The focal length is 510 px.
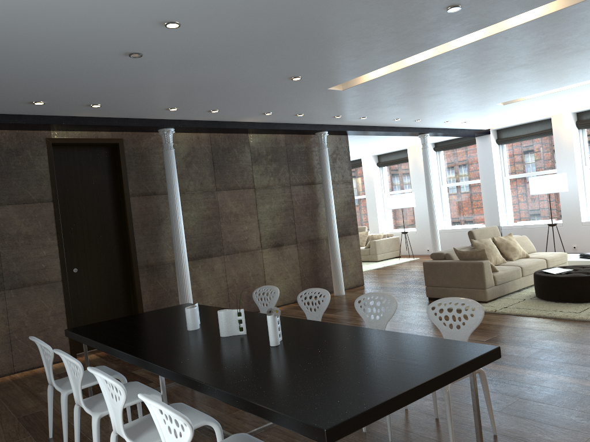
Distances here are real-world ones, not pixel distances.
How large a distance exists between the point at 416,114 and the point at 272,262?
3.56 metres

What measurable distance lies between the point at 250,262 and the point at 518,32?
503 cm

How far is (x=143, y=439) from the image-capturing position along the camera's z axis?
2.65m

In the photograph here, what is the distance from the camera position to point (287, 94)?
6.34 meters

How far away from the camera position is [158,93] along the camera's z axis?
5.61 metres

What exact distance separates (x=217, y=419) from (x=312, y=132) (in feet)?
19.2

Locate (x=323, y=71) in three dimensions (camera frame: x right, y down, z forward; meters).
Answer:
(0.30, -1.60, 5.46)

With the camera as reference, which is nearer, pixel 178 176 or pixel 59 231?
pixel 59 231

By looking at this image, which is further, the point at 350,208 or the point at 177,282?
the point at 350,208

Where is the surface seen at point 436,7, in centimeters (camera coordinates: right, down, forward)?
(111, -167, 400)

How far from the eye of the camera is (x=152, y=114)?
6.58 metres

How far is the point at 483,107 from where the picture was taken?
889cm

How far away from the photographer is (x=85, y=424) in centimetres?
415

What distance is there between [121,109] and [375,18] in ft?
11.2

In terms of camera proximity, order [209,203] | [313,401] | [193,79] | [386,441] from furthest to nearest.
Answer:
[209,203] > [193,79] > [386,441] > [313,401]

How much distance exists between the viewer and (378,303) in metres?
7.90

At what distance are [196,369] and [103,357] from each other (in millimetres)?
4181

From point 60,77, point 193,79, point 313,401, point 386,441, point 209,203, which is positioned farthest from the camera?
point 209,203

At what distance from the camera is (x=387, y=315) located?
379cm

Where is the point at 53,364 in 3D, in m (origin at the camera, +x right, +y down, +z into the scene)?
(-2.97, 1.77, 6.30)

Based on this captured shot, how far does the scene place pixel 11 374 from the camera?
6.01 metres

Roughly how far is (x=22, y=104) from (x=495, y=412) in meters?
5.34

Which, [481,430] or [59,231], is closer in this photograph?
[481,430]
